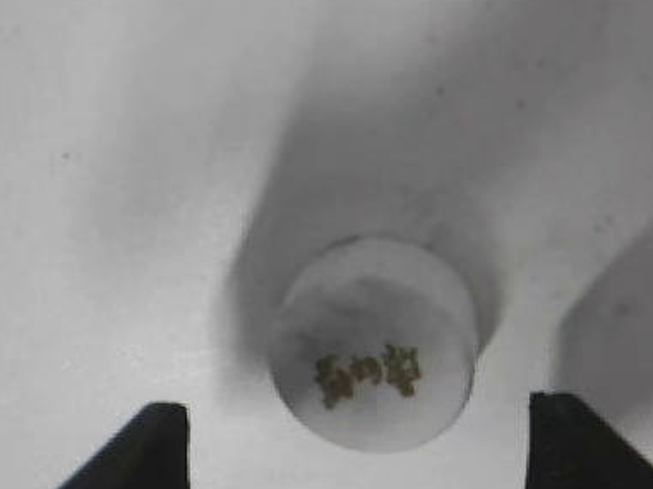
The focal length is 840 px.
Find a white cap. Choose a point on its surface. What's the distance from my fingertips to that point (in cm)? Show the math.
Where the fingertips would meet: at (359, 462), depth ≈ 12.1 cm
White cap: at (374, 345), depth ≈ 10.6 cm
Ahead = object depth - fingertip depth = 10.6 - 12.1 = -1.5 cm
Right of the fingertips ≈ 0.2 cm
Down from the fingertips ≈ -1.8 cm
Straight-line distance = sqrt(ahead^2 + right^2 + down^2) = sqrt((-1.5)^2 + 0.2^2 + (-1.8)^2) = 2.4 cm
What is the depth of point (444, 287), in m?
0.105
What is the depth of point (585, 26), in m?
0.094
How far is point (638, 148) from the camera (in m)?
0.099
